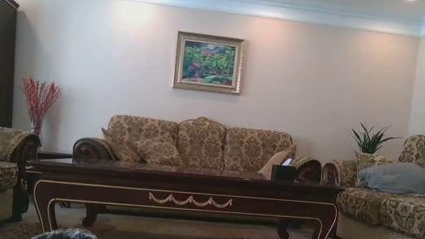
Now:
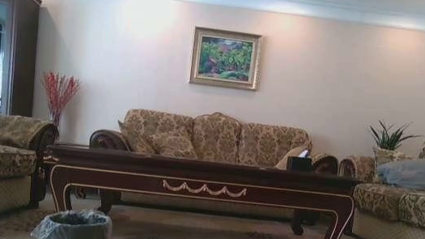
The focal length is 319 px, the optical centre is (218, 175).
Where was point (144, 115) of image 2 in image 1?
[128, 121]
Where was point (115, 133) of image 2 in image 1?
[99, 141]
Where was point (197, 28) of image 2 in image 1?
[179, 33]
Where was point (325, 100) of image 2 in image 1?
[307, 103]
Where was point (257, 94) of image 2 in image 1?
[241, 98]
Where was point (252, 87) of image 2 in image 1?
[236, 91]
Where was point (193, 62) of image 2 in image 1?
[177, 67]
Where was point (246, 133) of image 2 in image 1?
[231, 137]
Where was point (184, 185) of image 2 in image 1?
[171, 197]
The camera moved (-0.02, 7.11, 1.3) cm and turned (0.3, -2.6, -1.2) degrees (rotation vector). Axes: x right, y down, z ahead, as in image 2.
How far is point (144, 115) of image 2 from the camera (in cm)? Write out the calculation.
Match in image 1: (128, 121)
Lens distortion: small
Without the rotation = (128, 121) rotated by (-0.3, 2.6, 1.2) degrees = (145, 122)
Parallax in y = 122 - 115 = 7 px, too small to triangulate
Depth ≈ 344.4 cm
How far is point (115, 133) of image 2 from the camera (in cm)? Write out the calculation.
Match in image 1: (99, 141)
Lens distortion: small
Without the rotation = (99, 141) rotated by (-0.3, 2.6, 1.2) degrees = (116, 141)
Parallax in y = 141 - 133 = 8 px, too small to triangulate
Depth ≈ 282.6 cm
